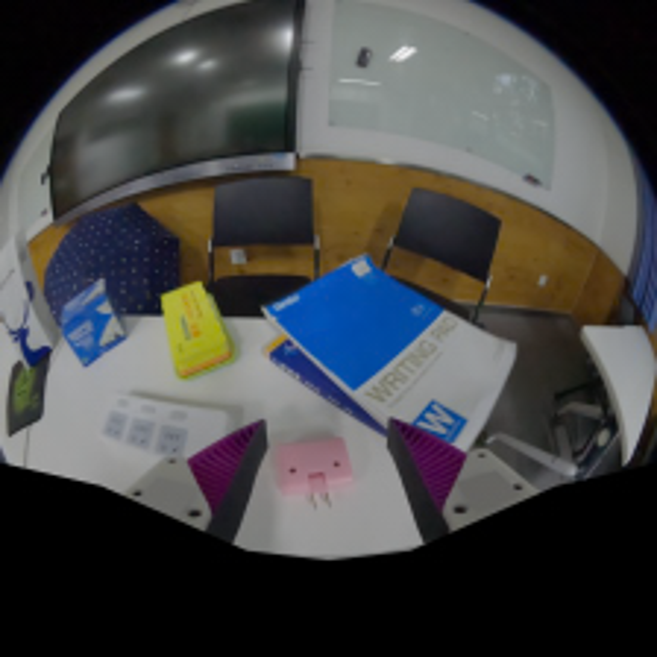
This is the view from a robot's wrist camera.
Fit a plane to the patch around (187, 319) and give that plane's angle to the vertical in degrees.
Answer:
87
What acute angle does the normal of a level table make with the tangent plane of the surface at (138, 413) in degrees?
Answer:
88
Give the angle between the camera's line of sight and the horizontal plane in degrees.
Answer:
42
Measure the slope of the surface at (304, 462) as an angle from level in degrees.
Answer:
4
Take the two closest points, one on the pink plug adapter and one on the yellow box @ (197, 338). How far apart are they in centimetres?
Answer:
13
